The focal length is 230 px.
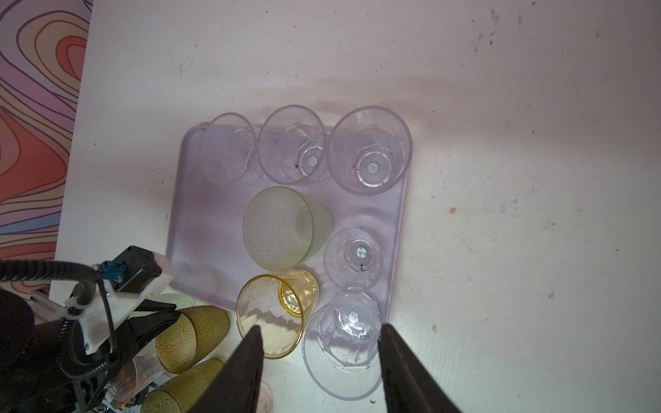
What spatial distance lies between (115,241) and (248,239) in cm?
41.2

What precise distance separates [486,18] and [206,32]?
0.437 meters

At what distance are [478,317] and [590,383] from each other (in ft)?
0.348

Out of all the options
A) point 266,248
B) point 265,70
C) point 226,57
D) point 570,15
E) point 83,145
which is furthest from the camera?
point 83,145

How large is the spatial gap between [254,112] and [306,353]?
330 mm

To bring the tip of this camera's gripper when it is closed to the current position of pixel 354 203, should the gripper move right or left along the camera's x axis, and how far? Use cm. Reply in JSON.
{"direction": "right", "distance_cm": 5.2}

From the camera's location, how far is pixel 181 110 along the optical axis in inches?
16.85

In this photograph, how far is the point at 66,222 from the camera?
52.6 centimetres

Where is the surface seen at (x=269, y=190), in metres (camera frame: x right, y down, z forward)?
(-0.048, -0.014, 0.230)

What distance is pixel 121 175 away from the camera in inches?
18.57

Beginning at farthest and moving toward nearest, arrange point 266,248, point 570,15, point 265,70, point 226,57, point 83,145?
point 83,145, point 226,57, point 265,70, point 570,15, point 266,248

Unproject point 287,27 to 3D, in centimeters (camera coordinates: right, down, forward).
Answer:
(-4.6, -26.5, 36.6)

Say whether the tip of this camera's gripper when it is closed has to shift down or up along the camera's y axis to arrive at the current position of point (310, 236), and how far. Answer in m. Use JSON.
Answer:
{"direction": "up", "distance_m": 0.023}

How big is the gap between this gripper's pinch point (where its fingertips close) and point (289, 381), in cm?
31.0

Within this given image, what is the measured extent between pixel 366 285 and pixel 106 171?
56.4 centimetres

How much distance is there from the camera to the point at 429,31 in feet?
0.981

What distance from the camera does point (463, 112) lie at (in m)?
0.282

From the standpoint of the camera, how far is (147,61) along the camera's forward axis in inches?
18.28

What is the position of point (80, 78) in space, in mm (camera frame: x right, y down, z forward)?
(-588, -298, 574)

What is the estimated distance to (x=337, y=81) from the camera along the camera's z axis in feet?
1.100

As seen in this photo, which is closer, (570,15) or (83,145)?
(570,15)

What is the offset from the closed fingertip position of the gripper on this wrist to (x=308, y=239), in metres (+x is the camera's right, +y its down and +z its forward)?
(-0.007, -0.021, 0.121)

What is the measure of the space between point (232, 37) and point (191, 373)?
500 millimetres

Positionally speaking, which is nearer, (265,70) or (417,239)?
(417,239)

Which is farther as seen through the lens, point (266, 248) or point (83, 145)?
point (83, 145)

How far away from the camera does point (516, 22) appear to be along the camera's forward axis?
0.884ft

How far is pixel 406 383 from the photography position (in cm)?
6.6
